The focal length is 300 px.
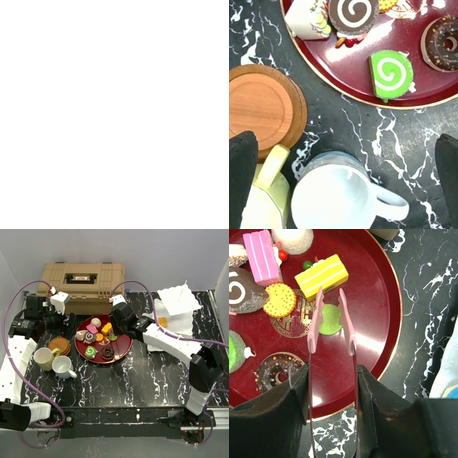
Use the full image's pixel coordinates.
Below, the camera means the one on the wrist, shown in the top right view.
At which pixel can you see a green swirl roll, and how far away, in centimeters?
[390, 73], 35.2 centimeters

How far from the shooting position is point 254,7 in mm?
376

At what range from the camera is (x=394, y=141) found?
1.304ft

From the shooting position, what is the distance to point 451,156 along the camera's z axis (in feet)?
0.41

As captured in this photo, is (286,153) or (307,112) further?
(307,112)

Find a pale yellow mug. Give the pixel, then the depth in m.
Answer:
(262, 211), 0.283 m

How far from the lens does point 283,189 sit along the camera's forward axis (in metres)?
0.33

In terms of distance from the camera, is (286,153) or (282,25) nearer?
(286,153)

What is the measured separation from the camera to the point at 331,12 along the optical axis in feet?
1.11

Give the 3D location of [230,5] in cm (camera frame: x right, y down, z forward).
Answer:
(-14.3, -13.7, 37.4)

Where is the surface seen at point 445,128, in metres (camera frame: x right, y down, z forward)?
(0.137, 0.019, 0.398)

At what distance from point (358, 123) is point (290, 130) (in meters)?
0.09

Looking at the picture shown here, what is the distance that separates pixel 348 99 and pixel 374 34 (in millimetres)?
89

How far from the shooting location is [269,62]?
38.3cm

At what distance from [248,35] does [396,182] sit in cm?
27.2

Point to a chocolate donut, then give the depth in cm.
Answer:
(450, 42), 36.8 cm

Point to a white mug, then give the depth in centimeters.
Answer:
[333, 203], 32.3 centimeters

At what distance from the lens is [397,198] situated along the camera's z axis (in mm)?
349

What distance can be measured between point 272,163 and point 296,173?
0.11m

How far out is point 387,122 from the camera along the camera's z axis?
15.54 inches

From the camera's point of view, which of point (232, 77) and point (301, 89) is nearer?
point (232, 77)
